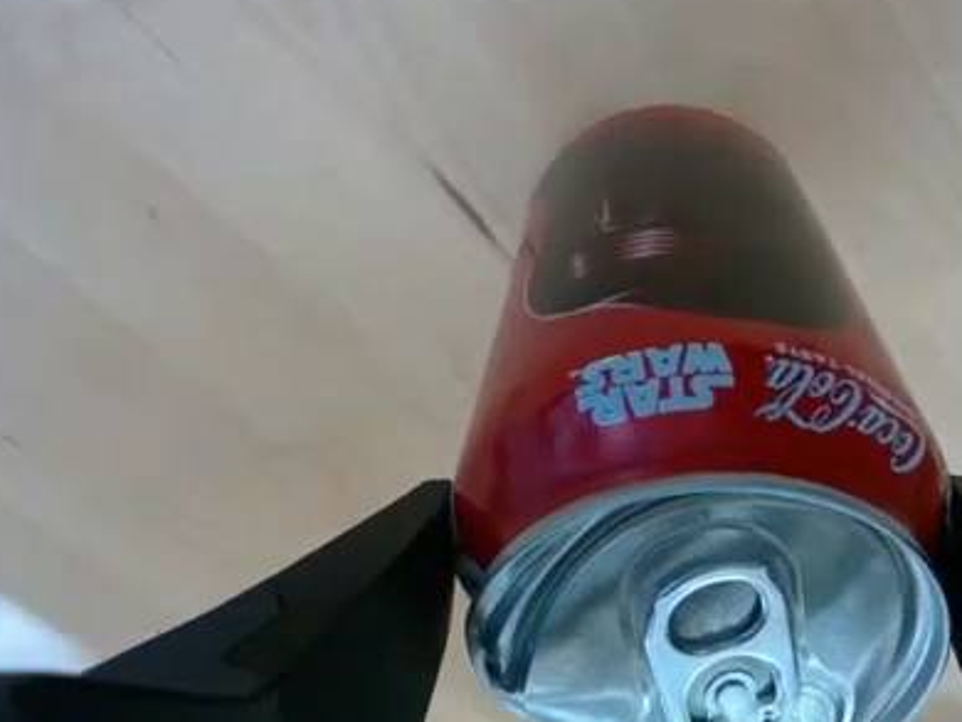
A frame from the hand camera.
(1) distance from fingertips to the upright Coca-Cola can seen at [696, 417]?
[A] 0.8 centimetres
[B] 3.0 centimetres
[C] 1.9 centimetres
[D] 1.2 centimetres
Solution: [B] 3.0 centimetres
